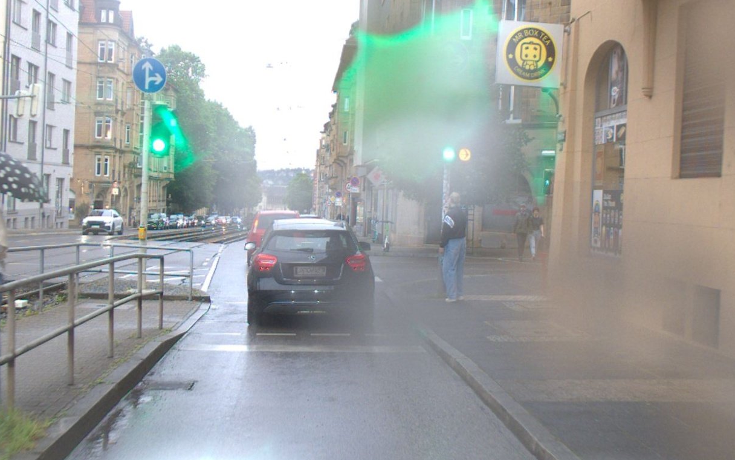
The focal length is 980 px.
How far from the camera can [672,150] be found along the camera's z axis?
39.0 ft

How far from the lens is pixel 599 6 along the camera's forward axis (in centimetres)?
1495

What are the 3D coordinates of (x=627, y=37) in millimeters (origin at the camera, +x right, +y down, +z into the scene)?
(3601, -2539, 13654)

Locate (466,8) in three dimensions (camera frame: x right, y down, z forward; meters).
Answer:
(4.29, -9.08, 42.17)

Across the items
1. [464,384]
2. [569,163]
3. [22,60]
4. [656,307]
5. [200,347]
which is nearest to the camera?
[464,384]

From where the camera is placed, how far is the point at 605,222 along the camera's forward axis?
15.4m

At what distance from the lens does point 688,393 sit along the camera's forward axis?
26.7 ft

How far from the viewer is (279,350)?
11.0m

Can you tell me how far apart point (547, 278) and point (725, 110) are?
707cm

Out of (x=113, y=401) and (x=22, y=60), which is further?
(x=22, y=60)

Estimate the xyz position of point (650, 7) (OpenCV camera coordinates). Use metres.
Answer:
(3.58, -2.68, 12.48)

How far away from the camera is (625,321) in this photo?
42.9 ft

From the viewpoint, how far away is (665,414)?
23.6 feet

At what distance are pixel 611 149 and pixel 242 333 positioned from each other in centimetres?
675

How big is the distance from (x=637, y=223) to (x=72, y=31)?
6917cm

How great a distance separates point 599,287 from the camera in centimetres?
1513

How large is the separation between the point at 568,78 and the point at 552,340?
21.0 feet

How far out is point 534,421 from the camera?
6953mm

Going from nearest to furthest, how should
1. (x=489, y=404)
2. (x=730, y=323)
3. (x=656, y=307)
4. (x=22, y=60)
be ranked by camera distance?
(x=489, y=404), (x=730, y=323), (x=656, y=307), (x=22, y=60)

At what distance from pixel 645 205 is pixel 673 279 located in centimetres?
124

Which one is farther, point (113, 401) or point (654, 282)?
point (654, 282)

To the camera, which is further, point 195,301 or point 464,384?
point 195,301

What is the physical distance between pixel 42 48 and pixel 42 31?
1.08 meters
